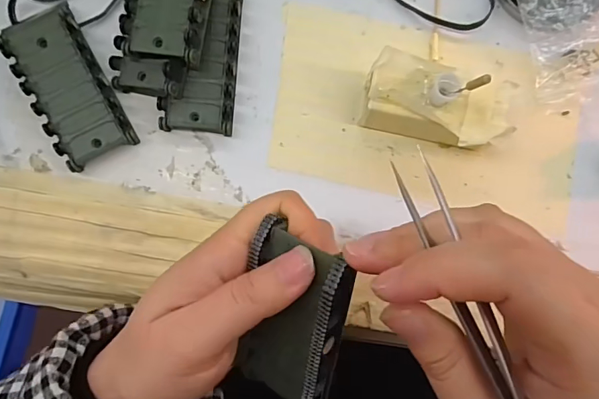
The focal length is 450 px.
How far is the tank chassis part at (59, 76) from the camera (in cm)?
26.8
